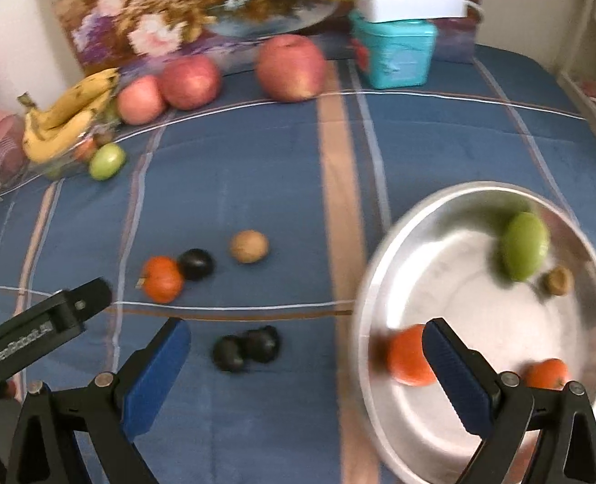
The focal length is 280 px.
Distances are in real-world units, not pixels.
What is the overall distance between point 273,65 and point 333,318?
23.7 cm

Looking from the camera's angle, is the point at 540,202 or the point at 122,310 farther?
the point at 122,310

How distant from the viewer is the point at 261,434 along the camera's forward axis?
0.158 m

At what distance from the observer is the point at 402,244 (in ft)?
0.562

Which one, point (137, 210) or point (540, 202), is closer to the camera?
point (540, 202)

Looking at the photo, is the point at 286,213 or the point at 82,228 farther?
the point at 82,228

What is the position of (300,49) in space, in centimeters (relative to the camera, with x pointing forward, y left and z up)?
(22.9, -0.1, 19.0)

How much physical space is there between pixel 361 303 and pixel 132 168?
0.936 ft

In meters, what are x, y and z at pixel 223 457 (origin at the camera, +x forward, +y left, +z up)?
(0.152, 0.055, -0.155)

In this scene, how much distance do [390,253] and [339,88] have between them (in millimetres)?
209

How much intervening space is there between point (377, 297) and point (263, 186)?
13.1 cm

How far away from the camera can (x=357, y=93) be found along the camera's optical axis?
0.269 meters

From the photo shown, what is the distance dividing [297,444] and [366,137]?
0.252 metres

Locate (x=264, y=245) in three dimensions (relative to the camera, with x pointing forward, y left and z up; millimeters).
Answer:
(200, 24, -2)

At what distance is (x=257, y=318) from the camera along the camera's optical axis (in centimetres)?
19.3

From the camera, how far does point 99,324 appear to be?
0.208m

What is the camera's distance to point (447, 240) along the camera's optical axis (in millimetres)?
188

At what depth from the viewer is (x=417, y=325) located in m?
0.155

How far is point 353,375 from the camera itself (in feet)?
0.462

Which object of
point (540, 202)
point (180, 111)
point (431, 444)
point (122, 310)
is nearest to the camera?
point (431, 444)

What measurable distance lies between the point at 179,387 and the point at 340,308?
0.447 feet

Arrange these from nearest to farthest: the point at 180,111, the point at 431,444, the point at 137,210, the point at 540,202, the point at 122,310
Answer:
1. the point at 431,444
2. the point at 540,202
3. the point at 122,310
4. the point at 137,210
5. the point at 180,111

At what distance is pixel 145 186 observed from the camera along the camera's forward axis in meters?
0.260
